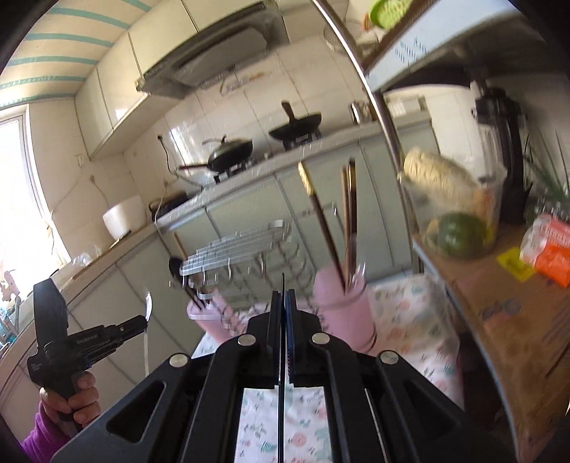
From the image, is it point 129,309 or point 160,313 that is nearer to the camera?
point 129,309

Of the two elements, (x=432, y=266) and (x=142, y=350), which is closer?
(x=432, y=266)

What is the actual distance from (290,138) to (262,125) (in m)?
0.40

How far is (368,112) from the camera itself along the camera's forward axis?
97.9cm

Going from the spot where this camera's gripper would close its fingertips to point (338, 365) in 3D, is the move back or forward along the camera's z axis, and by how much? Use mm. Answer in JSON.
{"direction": "back", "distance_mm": 66}

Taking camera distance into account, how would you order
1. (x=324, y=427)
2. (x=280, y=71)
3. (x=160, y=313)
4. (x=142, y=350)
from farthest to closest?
(x=280, y=71) → (x=160, y=313) → (x=142, y=350) → (x=324, y=427)

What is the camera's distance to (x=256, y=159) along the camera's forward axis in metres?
1.44

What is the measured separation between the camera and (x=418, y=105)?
67.6cm

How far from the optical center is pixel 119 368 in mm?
616

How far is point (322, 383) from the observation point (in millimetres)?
68

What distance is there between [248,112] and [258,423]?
1.58 metres

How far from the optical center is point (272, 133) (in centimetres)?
107.4

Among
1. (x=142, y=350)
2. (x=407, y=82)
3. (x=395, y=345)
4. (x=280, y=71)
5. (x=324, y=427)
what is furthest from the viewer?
(x=280, y=71)

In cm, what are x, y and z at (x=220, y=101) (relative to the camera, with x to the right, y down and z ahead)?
(-44.8, -99.2, 127.7)

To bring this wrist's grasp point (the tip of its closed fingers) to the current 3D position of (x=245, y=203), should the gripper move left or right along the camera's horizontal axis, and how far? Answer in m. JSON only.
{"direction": "left", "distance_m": 0.178}

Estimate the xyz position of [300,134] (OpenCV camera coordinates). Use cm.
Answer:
(8.7, -55.9, 104.5)

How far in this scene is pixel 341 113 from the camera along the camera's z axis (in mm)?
1227

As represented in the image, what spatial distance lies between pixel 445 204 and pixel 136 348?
1215 millimetres

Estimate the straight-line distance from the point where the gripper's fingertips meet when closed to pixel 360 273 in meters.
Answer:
0.12

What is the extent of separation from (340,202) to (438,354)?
0.80 meters

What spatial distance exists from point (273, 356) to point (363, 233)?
99.2 centimetres

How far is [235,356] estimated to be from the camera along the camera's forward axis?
0.07 metres

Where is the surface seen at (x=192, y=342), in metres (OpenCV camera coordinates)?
(-0.540, 0.592, 1.125)

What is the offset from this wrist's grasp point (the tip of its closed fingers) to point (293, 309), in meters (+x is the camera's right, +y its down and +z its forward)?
(0.004, -0.003, -0.023)

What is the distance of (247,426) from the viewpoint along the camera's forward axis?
0.24 metres

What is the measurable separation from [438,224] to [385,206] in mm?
593

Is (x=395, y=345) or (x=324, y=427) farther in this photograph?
(x=395, y=345)
